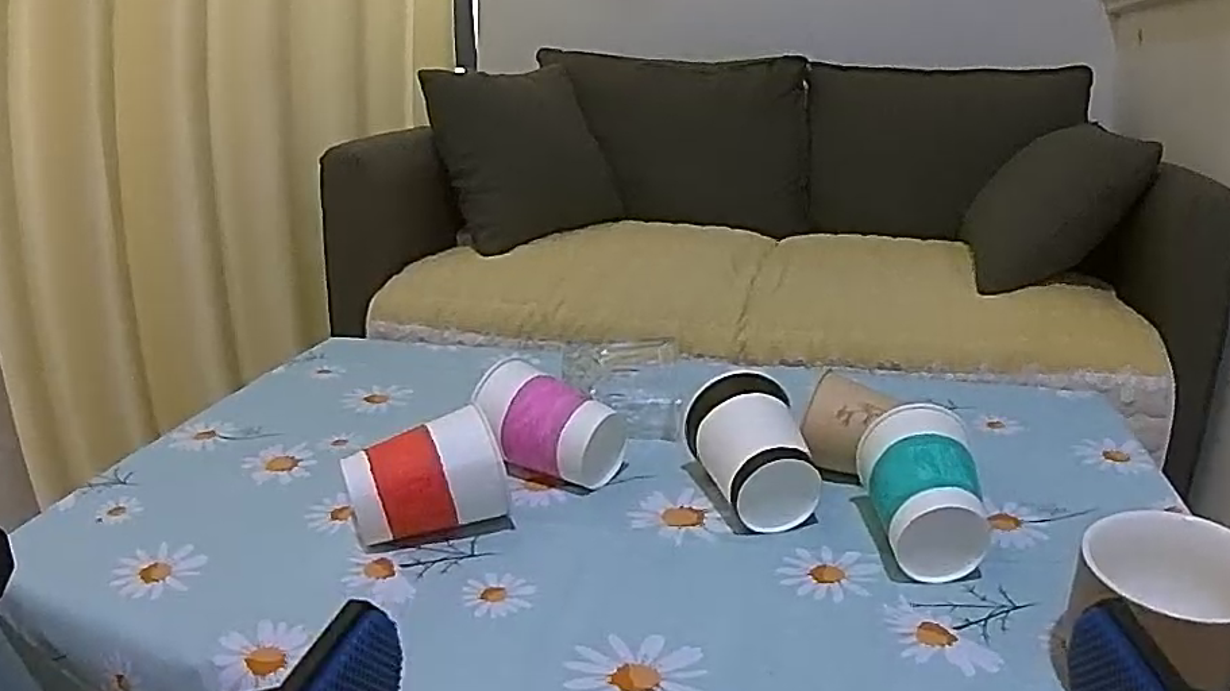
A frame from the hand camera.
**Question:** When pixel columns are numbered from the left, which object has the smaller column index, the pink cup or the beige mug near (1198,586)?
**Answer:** the pink cup

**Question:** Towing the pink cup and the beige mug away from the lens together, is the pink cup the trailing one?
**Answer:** no

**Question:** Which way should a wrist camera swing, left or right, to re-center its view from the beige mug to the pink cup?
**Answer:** left

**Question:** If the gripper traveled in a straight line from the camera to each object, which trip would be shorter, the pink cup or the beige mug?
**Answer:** the beige mug

